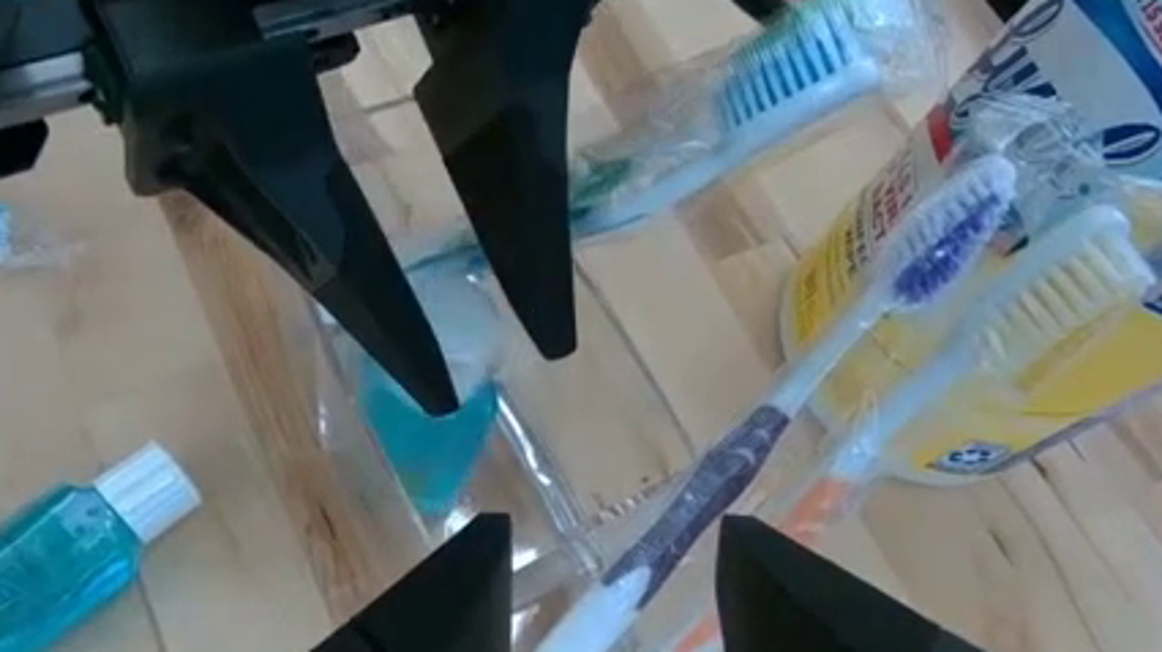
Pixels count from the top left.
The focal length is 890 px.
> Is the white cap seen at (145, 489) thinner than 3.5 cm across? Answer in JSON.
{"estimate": true}
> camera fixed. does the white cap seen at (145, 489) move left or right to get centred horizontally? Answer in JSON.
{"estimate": "right"}
